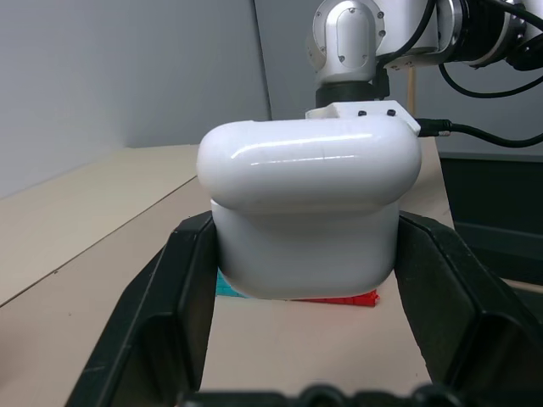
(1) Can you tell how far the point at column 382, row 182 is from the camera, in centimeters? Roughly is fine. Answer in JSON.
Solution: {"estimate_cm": 7}
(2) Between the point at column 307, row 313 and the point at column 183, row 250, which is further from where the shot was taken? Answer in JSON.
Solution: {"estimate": "point at column 307, row 313"}
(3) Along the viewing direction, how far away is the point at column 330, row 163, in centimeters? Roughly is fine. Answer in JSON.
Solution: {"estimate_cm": 7}
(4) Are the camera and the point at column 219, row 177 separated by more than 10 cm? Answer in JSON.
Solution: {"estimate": false}
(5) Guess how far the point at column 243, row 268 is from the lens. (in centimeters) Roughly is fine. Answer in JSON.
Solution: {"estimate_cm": 9}
